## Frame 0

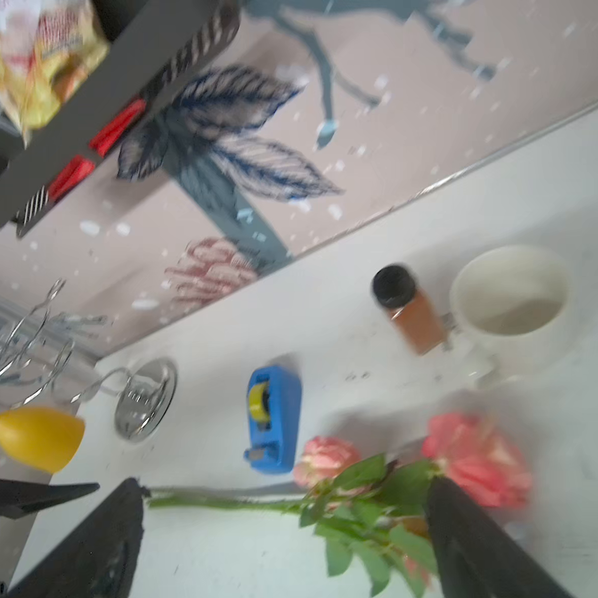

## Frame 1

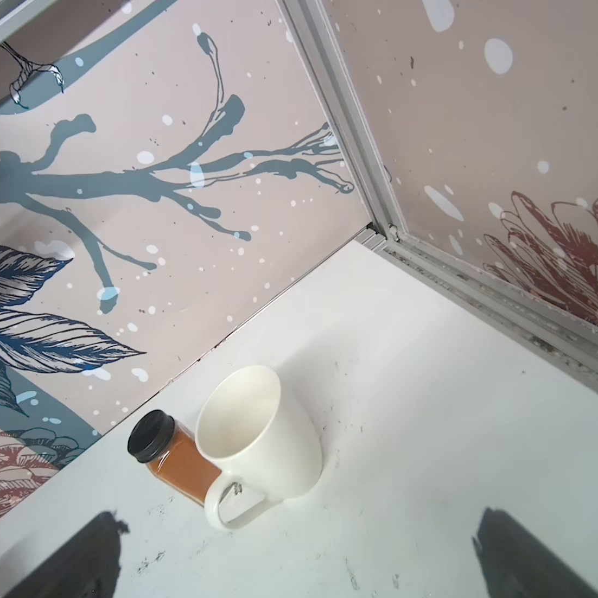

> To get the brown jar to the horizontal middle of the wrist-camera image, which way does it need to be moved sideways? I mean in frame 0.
left
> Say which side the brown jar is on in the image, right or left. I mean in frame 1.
left
